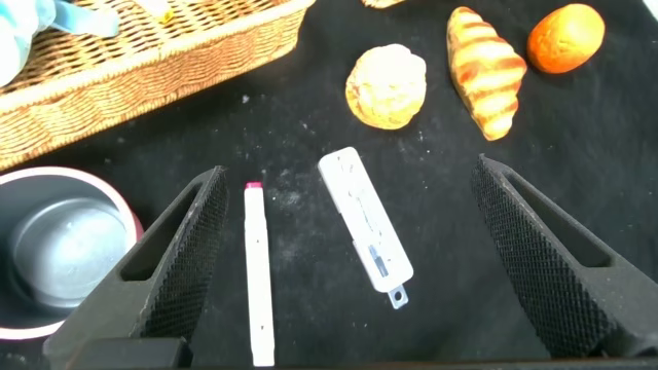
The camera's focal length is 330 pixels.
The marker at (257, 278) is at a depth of 243 mm.
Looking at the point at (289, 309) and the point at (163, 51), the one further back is the point at (289, 309).
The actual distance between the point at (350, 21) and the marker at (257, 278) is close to 274 mm.
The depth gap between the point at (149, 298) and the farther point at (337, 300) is 201 mm.
